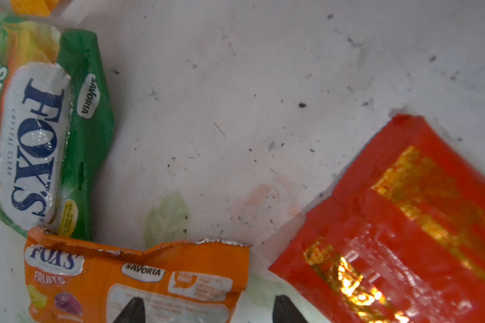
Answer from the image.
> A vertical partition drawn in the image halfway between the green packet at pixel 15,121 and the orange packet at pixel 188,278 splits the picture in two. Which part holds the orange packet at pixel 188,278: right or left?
right
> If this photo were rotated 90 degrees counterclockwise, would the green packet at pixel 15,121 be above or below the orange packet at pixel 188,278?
below
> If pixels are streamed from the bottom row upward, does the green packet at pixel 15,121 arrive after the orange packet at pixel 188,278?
yes
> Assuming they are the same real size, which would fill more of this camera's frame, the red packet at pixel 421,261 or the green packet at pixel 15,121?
the red packet
